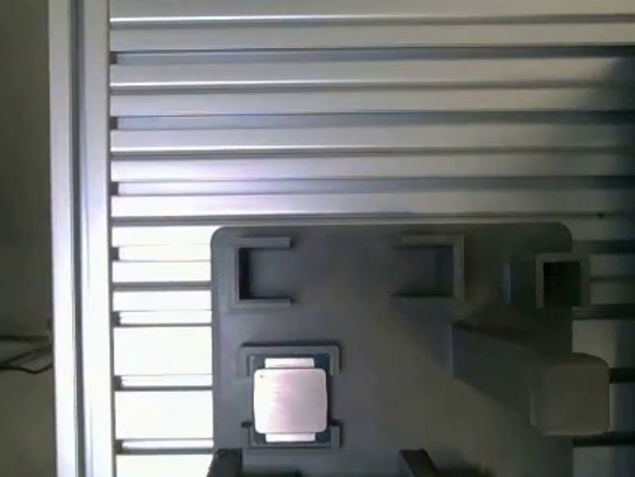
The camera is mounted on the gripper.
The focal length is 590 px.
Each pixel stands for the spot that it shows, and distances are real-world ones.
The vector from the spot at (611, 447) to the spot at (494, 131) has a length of 207 mm.
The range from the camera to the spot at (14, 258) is 1150 mm.
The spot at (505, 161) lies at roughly 369 mm from the camera.
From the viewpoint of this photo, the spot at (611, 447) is 363 mm away.
